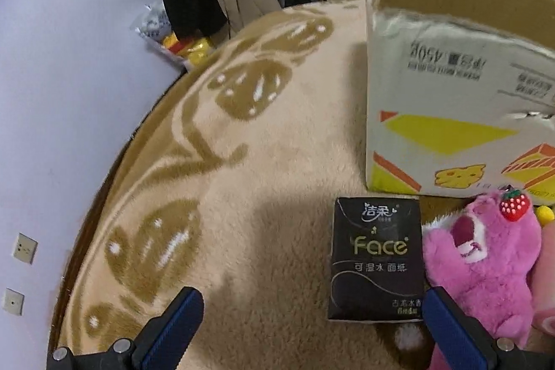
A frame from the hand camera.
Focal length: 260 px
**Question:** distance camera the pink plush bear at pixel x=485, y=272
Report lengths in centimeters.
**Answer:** 10.1

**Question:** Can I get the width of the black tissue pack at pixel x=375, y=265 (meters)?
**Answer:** 0.046

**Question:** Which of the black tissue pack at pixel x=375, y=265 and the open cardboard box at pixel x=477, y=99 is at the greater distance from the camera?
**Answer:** black tissue pack

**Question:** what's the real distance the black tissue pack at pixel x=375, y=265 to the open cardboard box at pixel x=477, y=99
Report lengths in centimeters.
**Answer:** 8.6

